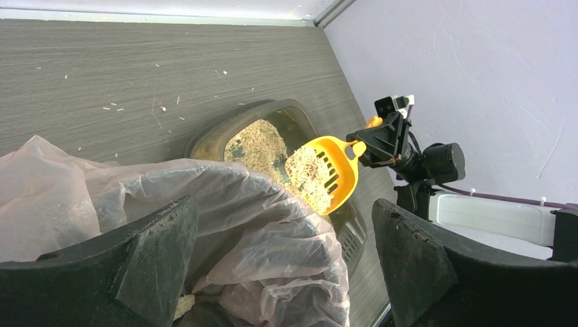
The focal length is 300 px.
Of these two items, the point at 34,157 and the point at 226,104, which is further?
the point at 226,104

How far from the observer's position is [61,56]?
404 mm

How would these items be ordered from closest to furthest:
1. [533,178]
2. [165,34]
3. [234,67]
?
[165,34]
[234,67]
[533,178]

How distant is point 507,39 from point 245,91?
0.543m

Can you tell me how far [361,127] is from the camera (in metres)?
0.806

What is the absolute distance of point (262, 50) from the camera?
0.655 metres

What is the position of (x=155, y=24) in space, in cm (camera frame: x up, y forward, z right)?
(24.5, 50.8, -23.3)

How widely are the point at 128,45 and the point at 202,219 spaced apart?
14.49 inches

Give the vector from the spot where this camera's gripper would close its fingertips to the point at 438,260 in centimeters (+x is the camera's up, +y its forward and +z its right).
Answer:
(-0.9, -6.7, 4.4)

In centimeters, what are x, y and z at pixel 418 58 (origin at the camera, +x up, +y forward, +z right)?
(25.9, 71.2, 31.3)

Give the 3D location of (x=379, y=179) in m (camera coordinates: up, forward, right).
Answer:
(-0.037, 0.788, 0.241)

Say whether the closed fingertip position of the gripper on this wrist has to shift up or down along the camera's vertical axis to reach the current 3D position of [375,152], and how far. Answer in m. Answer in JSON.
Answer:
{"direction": "up", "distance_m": 0.039}

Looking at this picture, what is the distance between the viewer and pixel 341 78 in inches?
32.19

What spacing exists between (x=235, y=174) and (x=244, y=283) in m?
0.139

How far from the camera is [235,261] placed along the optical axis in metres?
0.272

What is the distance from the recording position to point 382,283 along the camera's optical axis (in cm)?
67.6

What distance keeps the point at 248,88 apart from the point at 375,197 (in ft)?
1.365

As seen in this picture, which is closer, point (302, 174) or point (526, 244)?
point (302, 174)

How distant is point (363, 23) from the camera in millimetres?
769

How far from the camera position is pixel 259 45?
65.4cm

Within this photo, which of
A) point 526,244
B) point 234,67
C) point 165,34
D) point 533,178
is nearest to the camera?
point 165,34

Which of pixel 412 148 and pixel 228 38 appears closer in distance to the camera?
pixel 412 148

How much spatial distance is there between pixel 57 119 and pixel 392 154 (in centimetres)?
49.5

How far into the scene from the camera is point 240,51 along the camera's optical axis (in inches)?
24.08

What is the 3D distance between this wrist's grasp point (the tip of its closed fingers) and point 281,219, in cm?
9.8

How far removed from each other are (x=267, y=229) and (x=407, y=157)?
364mm

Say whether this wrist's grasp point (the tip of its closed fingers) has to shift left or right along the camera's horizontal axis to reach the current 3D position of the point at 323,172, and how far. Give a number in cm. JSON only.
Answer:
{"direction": "right", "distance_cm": 5.3}
